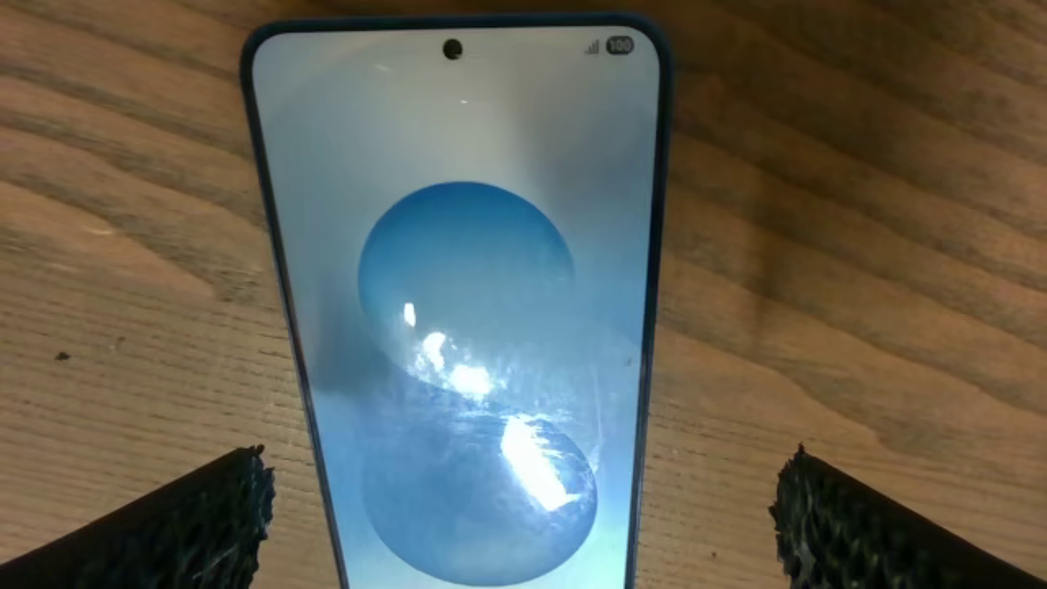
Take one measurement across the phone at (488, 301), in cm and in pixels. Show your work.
Actual size ≈ 7.4 cm
Opposite edges: (285, 301), (653, 301)
Size in the image = 653 - 285 = 368 px
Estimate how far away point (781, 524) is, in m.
0.101
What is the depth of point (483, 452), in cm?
12.0
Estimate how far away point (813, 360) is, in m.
0.122
